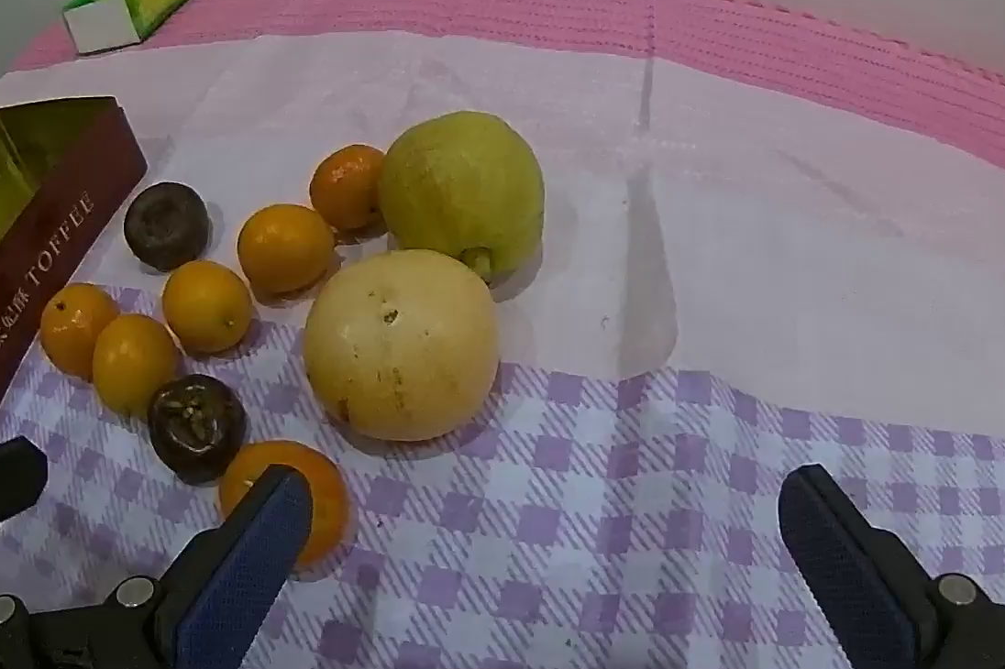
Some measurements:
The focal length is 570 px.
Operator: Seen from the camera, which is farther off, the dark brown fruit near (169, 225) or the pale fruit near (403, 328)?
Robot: dark brown fruit
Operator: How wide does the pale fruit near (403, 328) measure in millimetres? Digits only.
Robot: 62
